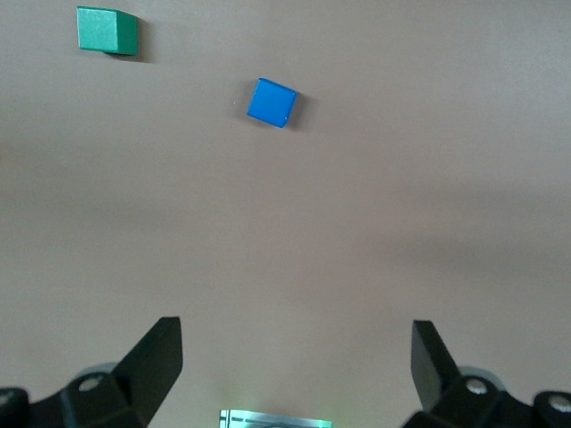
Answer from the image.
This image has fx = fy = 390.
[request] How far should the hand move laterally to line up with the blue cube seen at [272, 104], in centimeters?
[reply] left by 5.6 cm
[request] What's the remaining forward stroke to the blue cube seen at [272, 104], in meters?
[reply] about 0.358 m
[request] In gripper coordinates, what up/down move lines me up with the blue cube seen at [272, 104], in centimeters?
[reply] up by 12.3 cm
